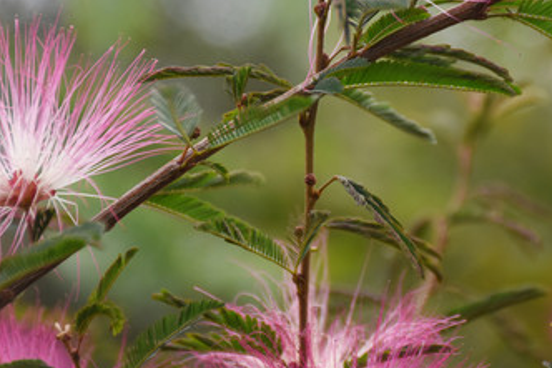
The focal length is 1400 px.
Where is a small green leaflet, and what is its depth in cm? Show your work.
Position in the image: (421, 77)
Opposite edges: (328, 72), (517, 89)
Size in the image = sqrt((517 - 328)^2 + (89 - 72)^2) = 190 px
Physical size: about 3.3 cm
Distance from the camera = focal length * physical size / size in the image = 1400 * 3.3 / 190 = 24.3 cm
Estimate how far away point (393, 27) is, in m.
0.236
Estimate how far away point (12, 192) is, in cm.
24.9
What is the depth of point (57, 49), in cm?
24.9
